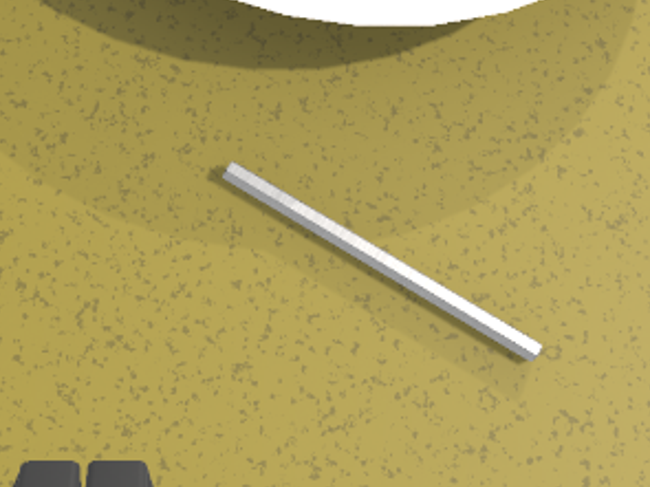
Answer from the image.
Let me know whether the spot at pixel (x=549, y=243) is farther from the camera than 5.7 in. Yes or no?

Yes.

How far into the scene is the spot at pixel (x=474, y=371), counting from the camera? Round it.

8 in.

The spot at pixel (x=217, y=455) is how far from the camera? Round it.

8 in.

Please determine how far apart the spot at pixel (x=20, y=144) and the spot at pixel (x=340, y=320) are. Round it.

3 in.

